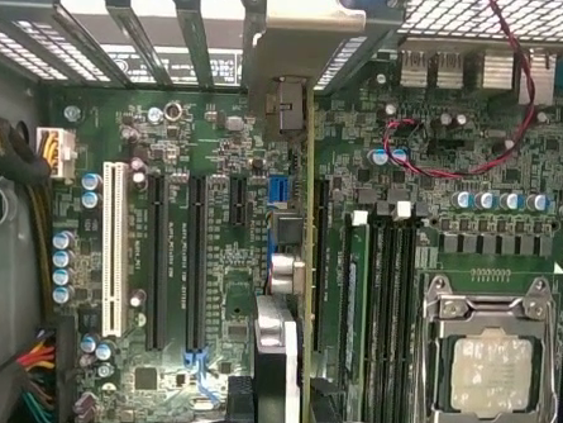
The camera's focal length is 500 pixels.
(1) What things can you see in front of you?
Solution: I can see a motherboard inside a computer case, with expansion slots, an upright card, memory slots, capacitors, cables and a processor in its socket.
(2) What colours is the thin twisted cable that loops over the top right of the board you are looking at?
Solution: The thin looping cable is red and black.
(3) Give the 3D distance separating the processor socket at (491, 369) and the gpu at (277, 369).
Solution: About 184 millimeters
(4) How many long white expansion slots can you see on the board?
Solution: One
